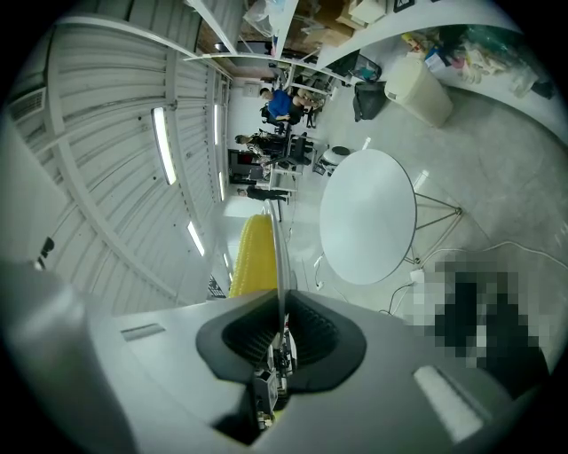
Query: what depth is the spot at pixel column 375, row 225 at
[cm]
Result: 35 centimetres
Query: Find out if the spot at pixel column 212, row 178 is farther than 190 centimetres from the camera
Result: Yes
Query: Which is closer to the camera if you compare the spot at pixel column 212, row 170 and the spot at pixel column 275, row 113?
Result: The spot at pixel column 275, row 113
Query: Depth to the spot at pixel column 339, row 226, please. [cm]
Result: 53 centimetres
